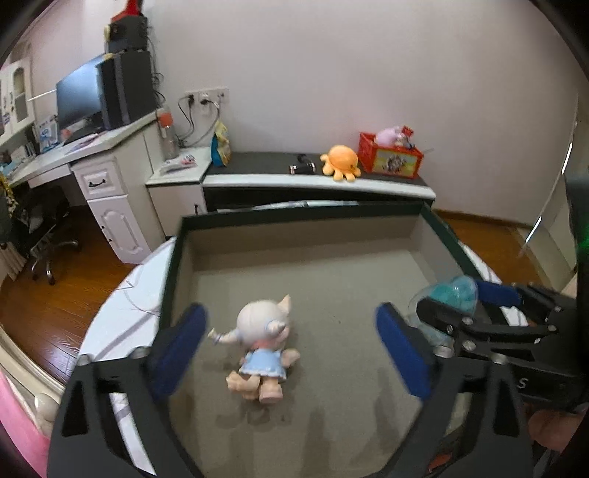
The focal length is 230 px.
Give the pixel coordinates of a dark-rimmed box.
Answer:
(173, 265)

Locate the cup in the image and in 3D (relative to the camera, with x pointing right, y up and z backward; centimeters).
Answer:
(451, 298), at (12.5, -4.4, -13.9)

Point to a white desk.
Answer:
[92,158]

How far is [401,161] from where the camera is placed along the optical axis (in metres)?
1.044

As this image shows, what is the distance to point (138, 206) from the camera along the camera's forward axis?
88.2cm

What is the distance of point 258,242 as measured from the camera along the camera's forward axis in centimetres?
23.9

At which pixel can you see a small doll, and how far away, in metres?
[260, 346], 0.144 metres

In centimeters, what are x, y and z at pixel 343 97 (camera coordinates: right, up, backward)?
(29.1, 77.3, -100.9)

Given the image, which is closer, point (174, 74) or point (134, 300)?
point (134, 300)

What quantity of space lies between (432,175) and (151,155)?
1.748m

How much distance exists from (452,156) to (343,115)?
33.89 inches

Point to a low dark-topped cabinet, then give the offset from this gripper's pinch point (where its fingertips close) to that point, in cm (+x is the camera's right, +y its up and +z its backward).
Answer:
(258, 162), offset (-15.8, 44.2, -97.4)

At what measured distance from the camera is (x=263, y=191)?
98.8cm

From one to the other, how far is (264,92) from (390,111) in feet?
2.334

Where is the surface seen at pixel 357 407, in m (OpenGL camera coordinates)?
(0.053, -0.128, -0.135)

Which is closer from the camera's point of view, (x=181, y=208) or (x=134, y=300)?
(x=134, y=300)

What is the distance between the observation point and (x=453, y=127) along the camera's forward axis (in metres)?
1.056

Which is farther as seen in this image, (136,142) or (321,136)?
(321,136)

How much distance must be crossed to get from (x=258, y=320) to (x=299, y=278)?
0.084 m

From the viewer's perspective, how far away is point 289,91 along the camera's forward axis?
99.0 centimetres

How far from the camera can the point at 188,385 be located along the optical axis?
0.453 ft

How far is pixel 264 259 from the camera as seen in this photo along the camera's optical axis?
0.240 m
